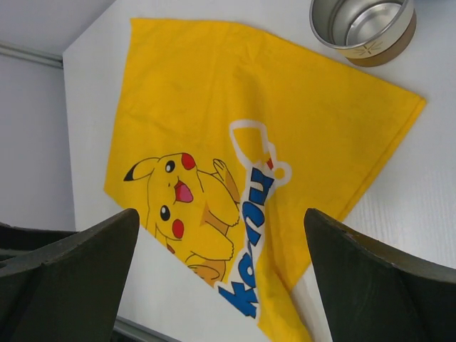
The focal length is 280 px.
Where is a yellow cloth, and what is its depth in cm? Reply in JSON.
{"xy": [239, 124], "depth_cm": 38.0}
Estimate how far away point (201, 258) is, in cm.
45.8
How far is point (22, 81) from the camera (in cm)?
76.8
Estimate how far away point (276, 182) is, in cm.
36.3
